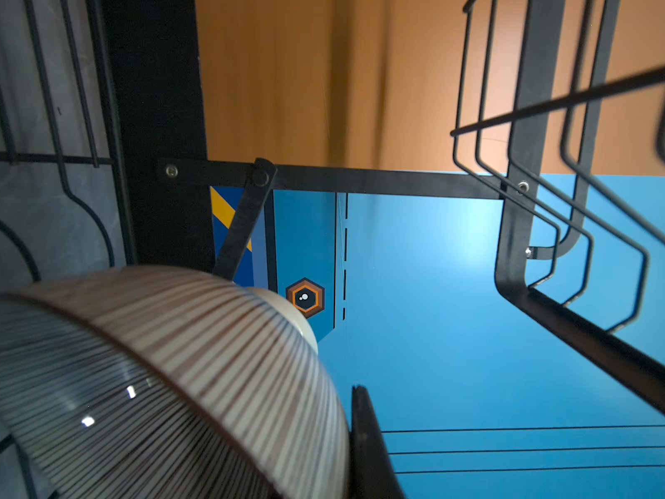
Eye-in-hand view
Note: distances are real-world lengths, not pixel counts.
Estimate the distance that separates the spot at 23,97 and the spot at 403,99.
roughly 8.6 in
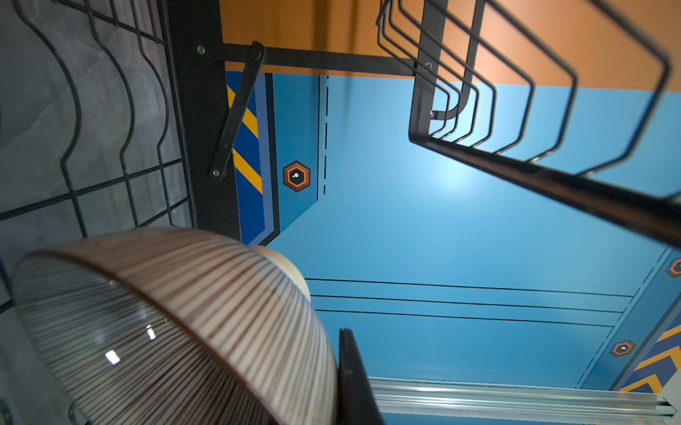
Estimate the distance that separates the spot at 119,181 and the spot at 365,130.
roughly 11.1 in
